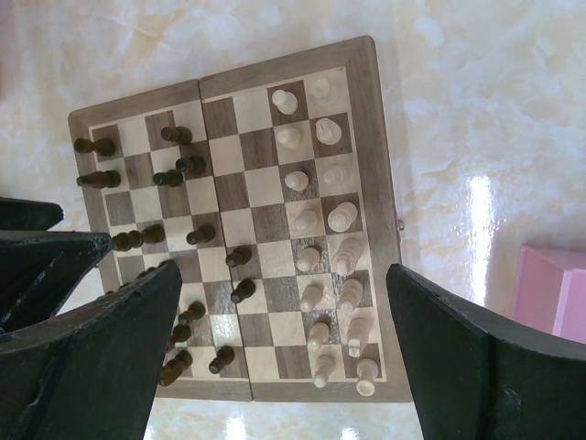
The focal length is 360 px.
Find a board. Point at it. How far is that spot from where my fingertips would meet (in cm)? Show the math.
Where the fingertips would meet: pixel (283, 271), depth: about 14.9 cm
Board: pixel (241, 196), depth: about 30.2 cm
Ahead = object depth - fingertip depth = 30.2 - 14.9 = 15.3 cm
Right of the fingertips: about -4.0 cm
Down from the fingertips: about -4.2 cm
Total distance = sqrt(ahead^2 + right^2 + down^2) = sqrt(15.3^2 + (-4.0)^2 + (-4.2)^2) = 16.4 cm
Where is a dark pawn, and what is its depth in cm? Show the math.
Location: (224, 357)
Edges: (210, 371), (232, 349)
Apparent span = sqrt((232 - 210)^2 + (371 - 349)^2) = 31 px
Actual span: about 2.7 cm
Distance from the camera = focal length * actual span / apparent span = 360 * 2.7 / 31 = 31.4 cm
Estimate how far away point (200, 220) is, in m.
0.315
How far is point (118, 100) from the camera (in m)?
0.321
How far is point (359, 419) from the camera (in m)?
0.331
